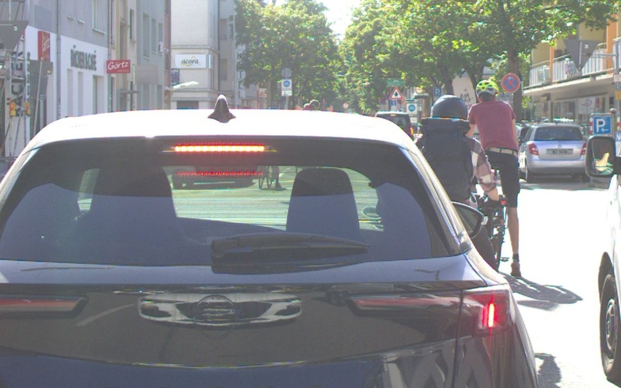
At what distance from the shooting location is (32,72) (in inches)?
1789

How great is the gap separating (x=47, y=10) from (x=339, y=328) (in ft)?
144

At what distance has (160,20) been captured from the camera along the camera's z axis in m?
76.9

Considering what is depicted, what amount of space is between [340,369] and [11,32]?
142 feet

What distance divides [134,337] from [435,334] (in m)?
0.76

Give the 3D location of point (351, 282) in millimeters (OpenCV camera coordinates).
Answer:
(107, 228, 4704)

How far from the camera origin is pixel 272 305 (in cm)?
463

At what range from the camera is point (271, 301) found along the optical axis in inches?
180

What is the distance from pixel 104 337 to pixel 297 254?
54 centimetres

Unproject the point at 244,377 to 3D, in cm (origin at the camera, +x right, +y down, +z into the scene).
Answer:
(-16, 45, 451)

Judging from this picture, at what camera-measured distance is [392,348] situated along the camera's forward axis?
4652 millimetres

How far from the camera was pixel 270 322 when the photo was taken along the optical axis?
4.54 metres

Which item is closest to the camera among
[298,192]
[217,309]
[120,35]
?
[217,309]

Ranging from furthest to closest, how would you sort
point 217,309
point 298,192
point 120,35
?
point 120,35
point 298,192
point 217,309

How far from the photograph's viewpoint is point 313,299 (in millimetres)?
4561

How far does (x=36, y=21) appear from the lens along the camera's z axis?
4699 cm

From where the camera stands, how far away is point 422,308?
456cm

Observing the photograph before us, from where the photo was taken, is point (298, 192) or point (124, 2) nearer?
point (298, 192)

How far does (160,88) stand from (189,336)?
239 ft

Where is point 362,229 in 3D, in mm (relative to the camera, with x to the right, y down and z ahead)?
(141, 97, 4911)

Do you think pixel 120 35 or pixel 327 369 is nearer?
pixel 327 369

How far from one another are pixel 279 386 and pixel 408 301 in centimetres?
39

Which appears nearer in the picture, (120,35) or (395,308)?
(395,308)
